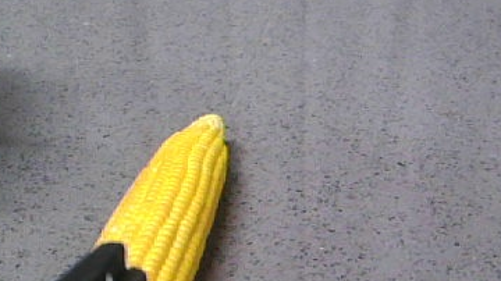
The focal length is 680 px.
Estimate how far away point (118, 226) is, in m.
0.327
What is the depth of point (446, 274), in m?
0.366
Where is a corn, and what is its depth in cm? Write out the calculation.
Position in the image: (163, 219)
Endpoints: (113, 215), (204, 247)
Apparent span = sqrt((204 - 113)^2 + (247 - 215)^2) = 96 px
Actual span: about 4.7 cm
Depth = focal length * actual span / apparent span = 680 * 4.7 / 96 = 33.3 cm
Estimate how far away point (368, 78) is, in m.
0.539
